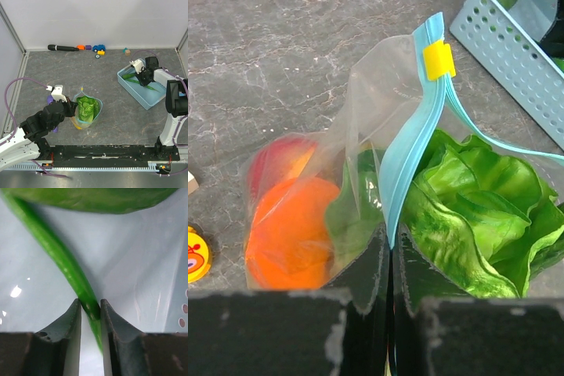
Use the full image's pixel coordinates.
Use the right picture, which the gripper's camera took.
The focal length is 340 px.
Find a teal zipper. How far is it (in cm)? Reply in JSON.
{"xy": [412, 149], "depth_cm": 13.1}
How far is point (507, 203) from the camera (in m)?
0.161
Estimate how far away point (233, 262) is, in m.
0.294
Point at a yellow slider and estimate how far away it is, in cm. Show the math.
Location: (439, 59)
Edge pixels: (435, 42), (441, 76)
Span in pixels = √((441 − 435)² + (76 − 42)²) = 35 px
Real span ≈ 1.3 cm
Depth = focal length × real span / span in pixels = 340 × 1.3 / 35 = 12.6 cm
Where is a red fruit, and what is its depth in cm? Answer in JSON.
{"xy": [279, 156], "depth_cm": 31.9}
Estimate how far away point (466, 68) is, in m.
0.460
